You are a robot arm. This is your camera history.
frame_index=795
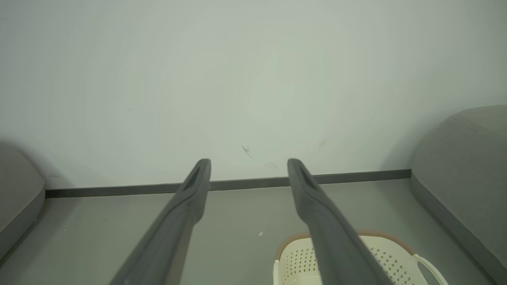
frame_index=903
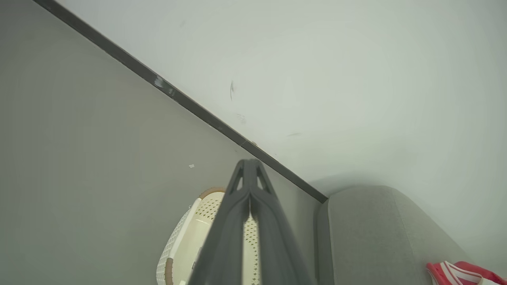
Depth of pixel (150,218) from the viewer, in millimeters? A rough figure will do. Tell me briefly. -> 425 mm, roughly.
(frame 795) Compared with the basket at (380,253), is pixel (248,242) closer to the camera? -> No
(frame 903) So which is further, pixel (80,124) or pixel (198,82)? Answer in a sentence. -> Pixel (198,82) lies farther out.
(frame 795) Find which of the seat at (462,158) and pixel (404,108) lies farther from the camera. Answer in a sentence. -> I think pixel (404,108).
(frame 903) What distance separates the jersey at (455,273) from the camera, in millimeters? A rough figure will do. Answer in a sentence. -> I'd say 398 mm.
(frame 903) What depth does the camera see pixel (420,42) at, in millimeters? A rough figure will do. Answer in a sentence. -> I'd say 394 mm.
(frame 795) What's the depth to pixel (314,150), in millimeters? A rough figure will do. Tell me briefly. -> Estimated at 637 mm.
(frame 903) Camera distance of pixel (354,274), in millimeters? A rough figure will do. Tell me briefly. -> Roughly 496 mm from the viewpoint.
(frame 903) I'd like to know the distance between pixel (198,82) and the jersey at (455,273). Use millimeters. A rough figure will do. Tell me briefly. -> Approximately 811 mm.
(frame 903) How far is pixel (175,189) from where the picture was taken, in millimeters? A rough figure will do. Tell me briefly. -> 494 mm or so.
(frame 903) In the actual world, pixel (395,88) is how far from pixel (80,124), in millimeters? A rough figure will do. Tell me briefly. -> Somewhere around 758 mm.
